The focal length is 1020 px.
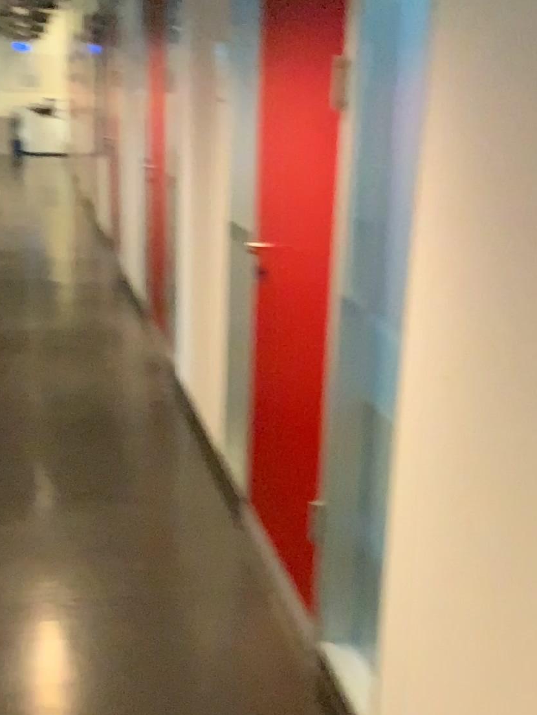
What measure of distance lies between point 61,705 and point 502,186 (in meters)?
1.76

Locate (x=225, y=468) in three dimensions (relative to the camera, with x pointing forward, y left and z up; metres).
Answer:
(4.31, 0.18, -0.47)

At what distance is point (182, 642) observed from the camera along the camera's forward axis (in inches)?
117

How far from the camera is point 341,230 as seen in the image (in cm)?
259

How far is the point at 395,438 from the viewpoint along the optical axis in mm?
2238

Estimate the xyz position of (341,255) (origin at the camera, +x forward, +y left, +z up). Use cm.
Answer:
(261, -18, 26)

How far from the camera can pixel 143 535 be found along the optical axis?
367cm

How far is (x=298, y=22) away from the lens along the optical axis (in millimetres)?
3144

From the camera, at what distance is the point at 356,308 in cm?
261

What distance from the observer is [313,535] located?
9.53 ft

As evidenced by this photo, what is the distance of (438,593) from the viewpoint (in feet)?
6.65

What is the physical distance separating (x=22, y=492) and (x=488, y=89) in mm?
2796

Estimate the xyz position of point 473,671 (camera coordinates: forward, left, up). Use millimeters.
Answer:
(1869, -377, -578)

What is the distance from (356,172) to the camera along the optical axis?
253cm
